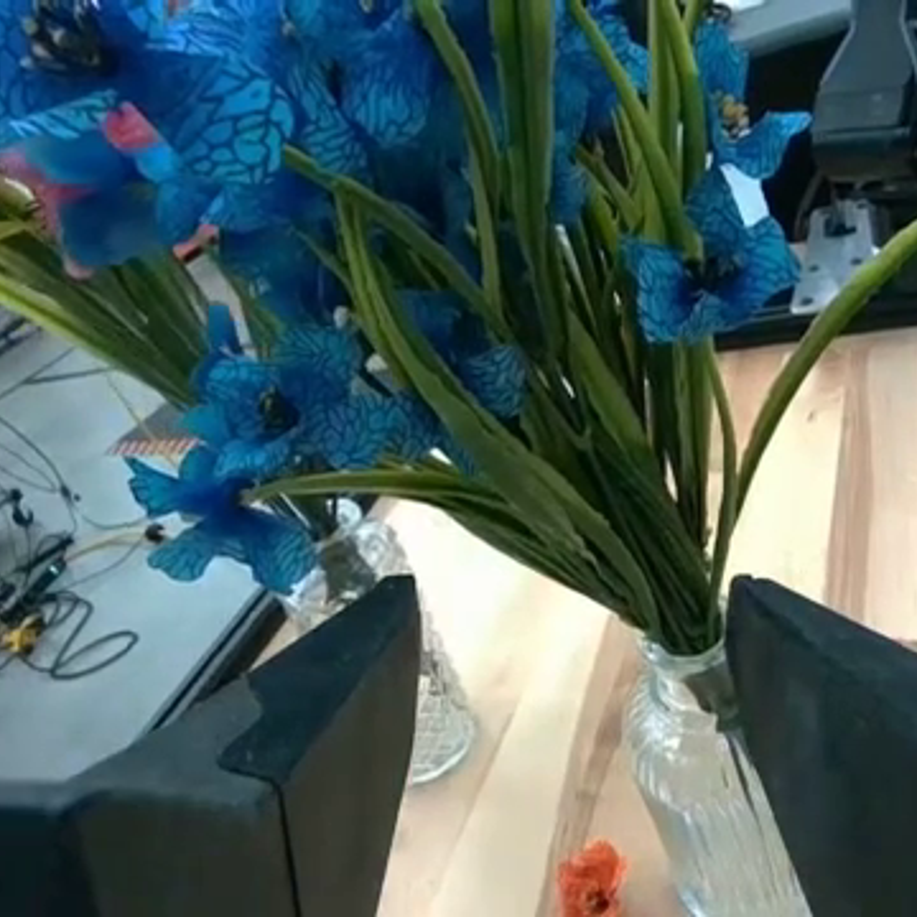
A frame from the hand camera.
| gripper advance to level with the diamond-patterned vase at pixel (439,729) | 0.21 m |
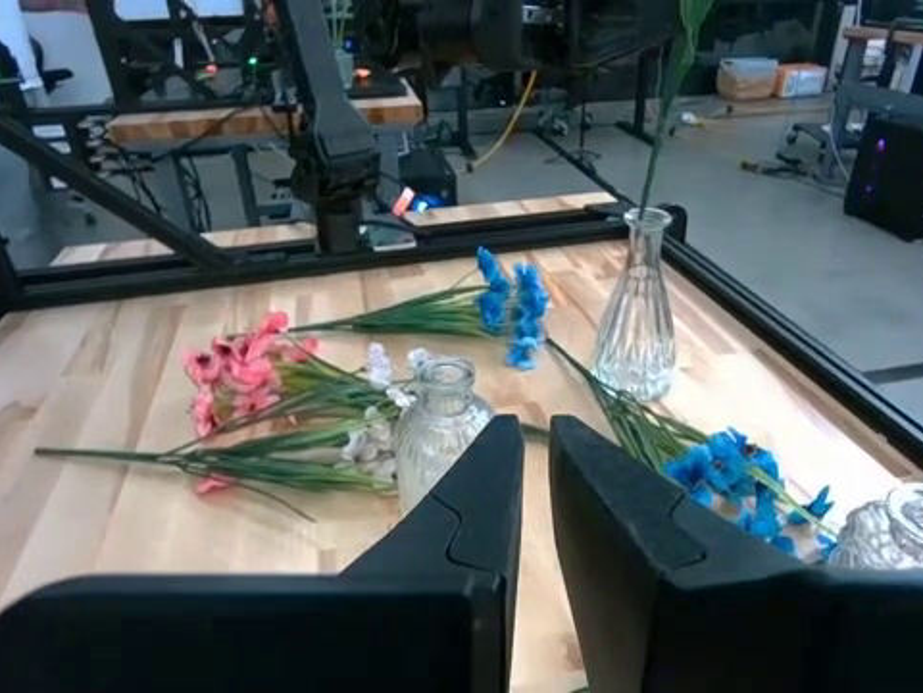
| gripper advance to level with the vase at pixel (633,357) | 0.31 m |
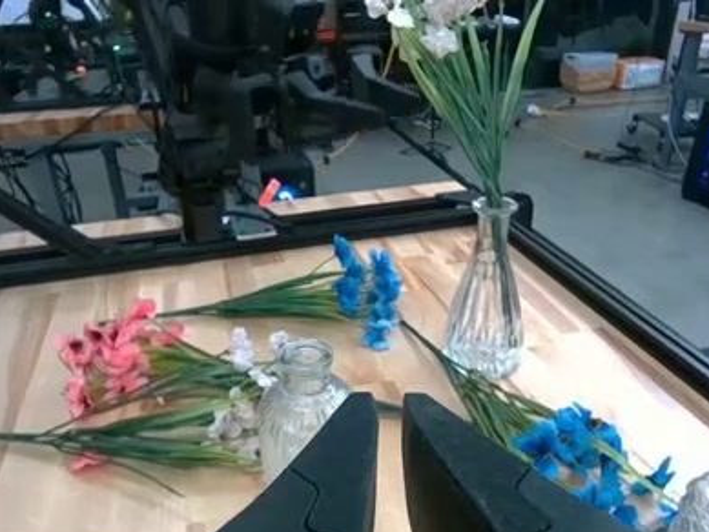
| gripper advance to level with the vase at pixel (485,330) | 0.31 m |
